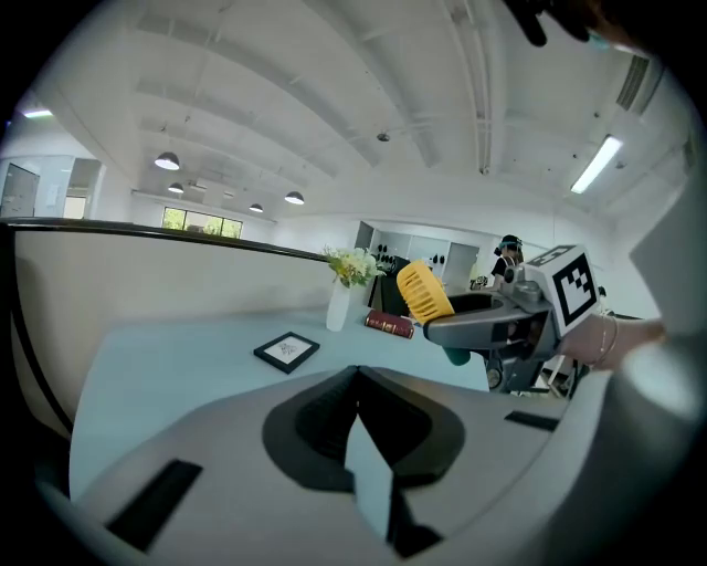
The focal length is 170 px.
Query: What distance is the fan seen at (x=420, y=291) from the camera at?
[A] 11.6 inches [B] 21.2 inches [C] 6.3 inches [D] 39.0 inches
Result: C
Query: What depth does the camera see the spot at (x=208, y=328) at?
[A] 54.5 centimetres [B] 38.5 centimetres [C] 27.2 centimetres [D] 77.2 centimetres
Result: B
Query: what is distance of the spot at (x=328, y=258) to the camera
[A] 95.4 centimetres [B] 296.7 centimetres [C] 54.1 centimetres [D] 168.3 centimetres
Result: C
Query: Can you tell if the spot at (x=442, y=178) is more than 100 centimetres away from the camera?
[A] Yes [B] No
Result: A
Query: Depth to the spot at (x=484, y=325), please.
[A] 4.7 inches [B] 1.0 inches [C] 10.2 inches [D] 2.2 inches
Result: A
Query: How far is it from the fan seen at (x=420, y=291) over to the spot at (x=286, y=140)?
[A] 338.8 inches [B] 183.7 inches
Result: B
